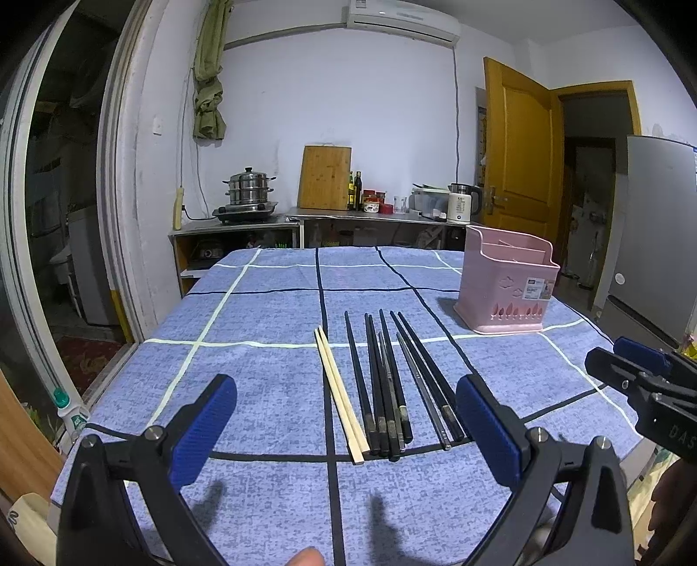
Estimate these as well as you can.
How far from the camera would you say point column 385, row 385 is?
=> The distance between the lens and point column 385, row 385 is 0.250 metres.
What's the range from the camera to the blue checked tablecloth @ column 261, row 304?
=> The blue checked tablecloth @ column 261, row 304 has a depth from the camera of 0.398 metres.
Depth order question: does point column 167, row 274 come after the black chopsticks @ column 386, row 383 going away from the camera? Write 1 for yes and 0 for no.
=> 1
Next: point column 231, row 352 or point column 411, row 269, which is closer to the camera?
=> Looking at point column 231, row 352 and point column 411, row 269, what sits nearer the lens is point column 231, row 352.
Tell me the distance from the viewpoint to point column 505, row 498.
=> Relative to the camera, point column 505, row 498 sits at a depth of 0.127 metres.
Which one is closer up, point column 390, row 117 or point column 379, row 416?
=> Between point column 379, row 416 and point column 390, row 117, the nearer to the camera turns out to be point column 379, row 416.
